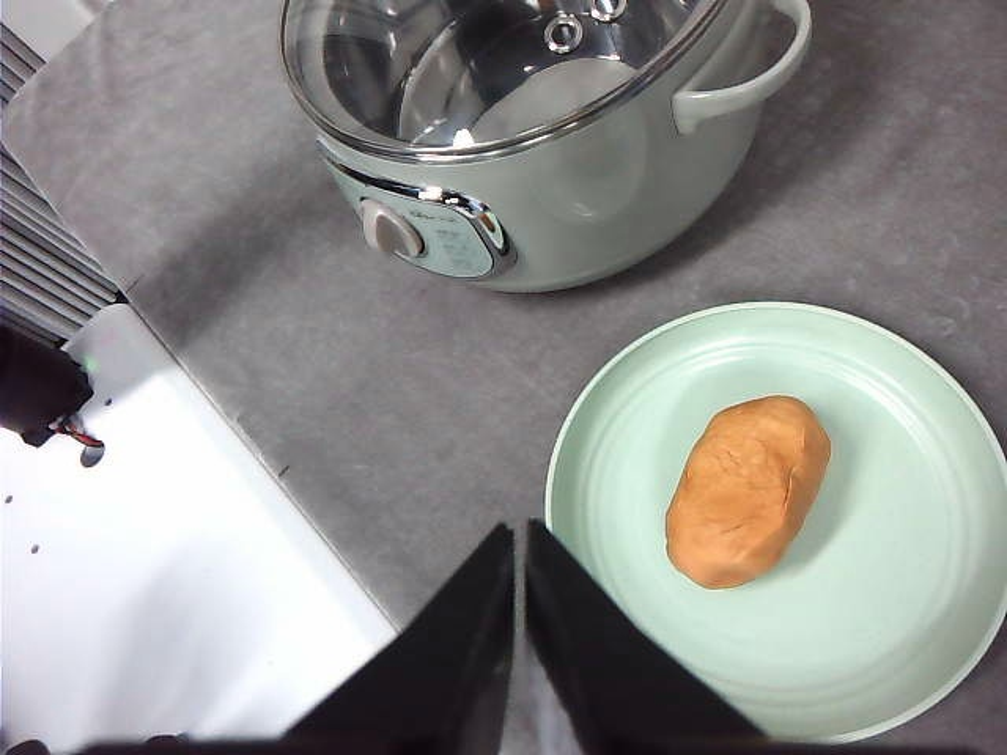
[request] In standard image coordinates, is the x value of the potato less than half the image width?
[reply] No
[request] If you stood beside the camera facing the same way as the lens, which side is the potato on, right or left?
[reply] Right
